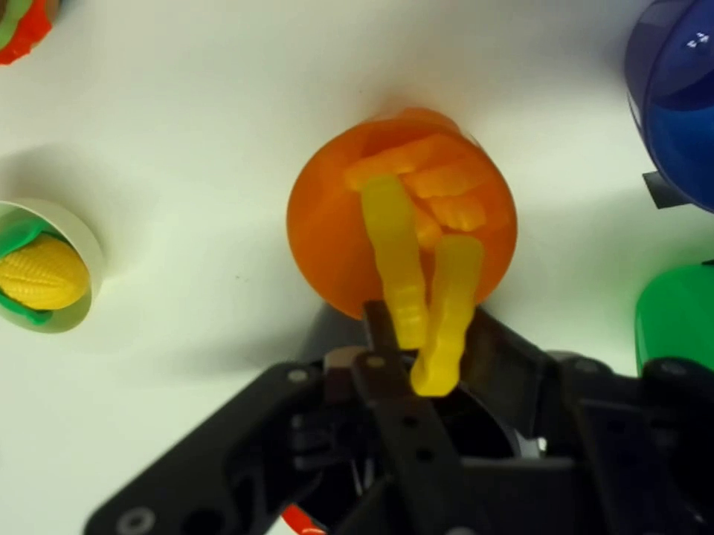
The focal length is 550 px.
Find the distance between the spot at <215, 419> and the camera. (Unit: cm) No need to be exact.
10 centimeters or so.
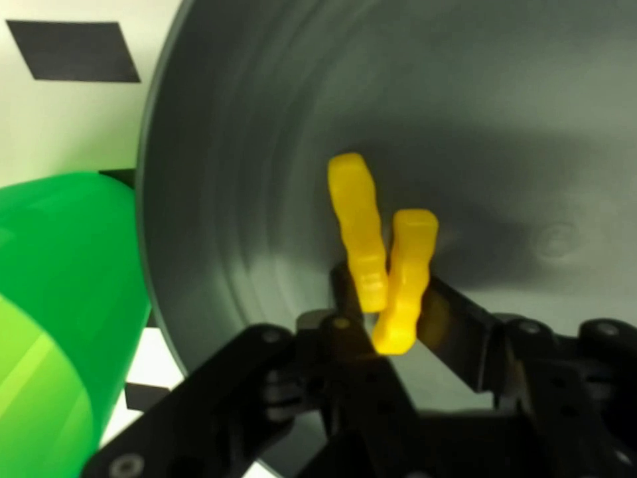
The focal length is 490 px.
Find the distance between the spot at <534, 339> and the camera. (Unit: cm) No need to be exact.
12 centimeters or so.
